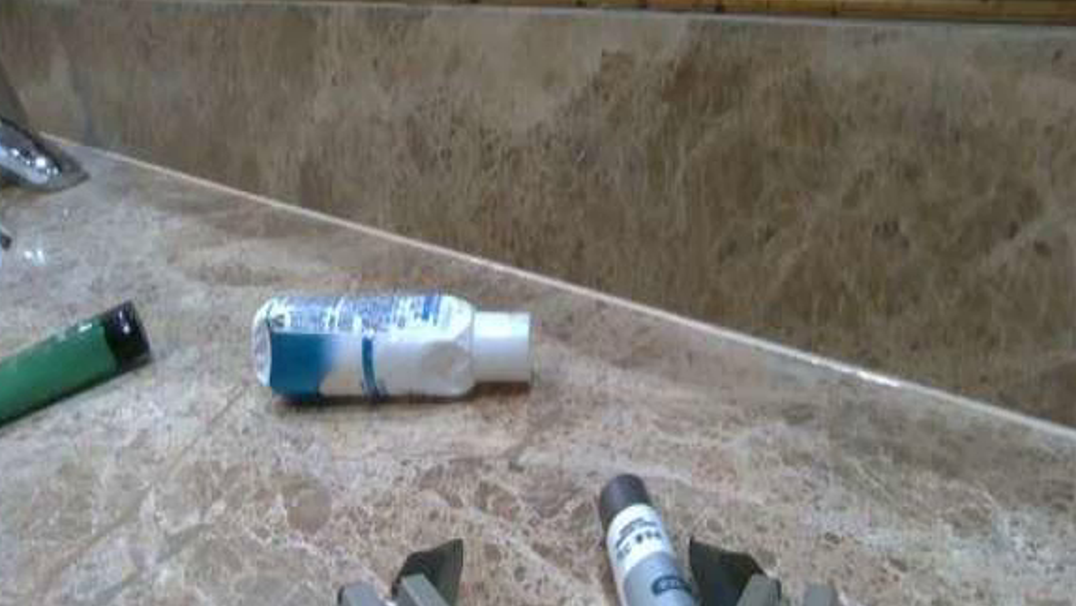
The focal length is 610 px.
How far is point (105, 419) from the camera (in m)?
0.323
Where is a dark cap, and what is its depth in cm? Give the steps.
Pixel: (625, 496)
Opposite edges: (598, 512), (643, 482)
Size in the image = √((643 − 598)² + (512 − 482)²) = 54 px
Real size ≈ 1.9 cm
Depth = focal length × real size ÷ size in the image = 610 × 1.9 ÷ 54 = 21.5 cm
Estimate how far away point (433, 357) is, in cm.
29.9
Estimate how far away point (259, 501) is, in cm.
27.2
